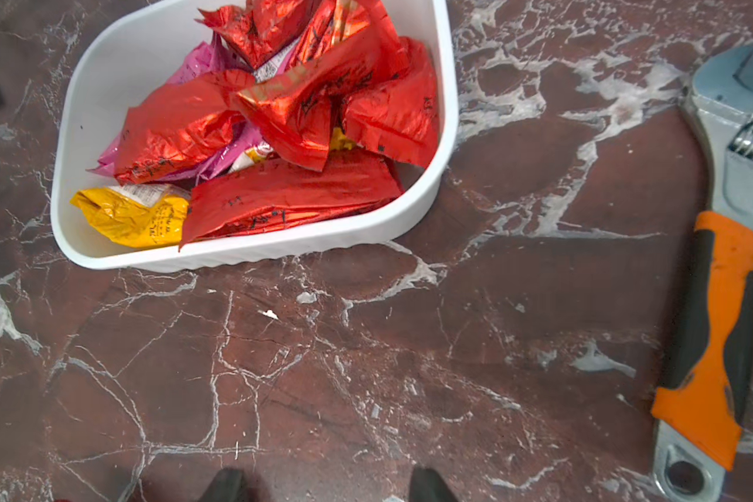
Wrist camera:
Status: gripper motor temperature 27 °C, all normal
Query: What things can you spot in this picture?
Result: There's a white tray of red, yellow and pink wrapped packets, an adjustable wrench, and the tips of a dark gripper on a marbled surface.
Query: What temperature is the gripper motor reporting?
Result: The gripper motor is reporting 27 °C.
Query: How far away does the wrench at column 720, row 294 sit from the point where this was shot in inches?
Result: ~6.8 inches
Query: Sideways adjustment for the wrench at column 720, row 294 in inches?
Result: right by 6.8 inches
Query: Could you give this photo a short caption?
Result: Shiny wrapped packets beside a wrench
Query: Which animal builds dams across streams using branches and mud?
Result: The beaver
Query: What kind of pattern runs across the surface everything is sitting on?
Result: White marble-like veins on reddish brown
